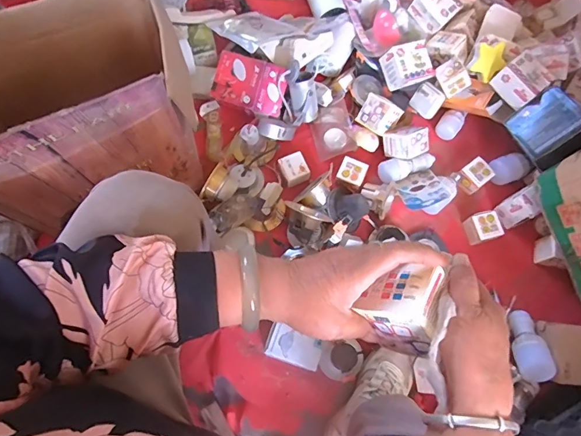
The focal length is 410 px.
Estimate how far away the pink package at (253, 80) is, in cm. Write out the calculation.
Endpoints: (214, 75), (284, 95)
Real size ~ 15.7 cm
Size in pixels = sqrt((284 - 214)**2 + (95 - 75)**2) = 73 px
Depth = focal length * real size / size in pixels = 410 * 15.7 / 73 = 88.2 cm
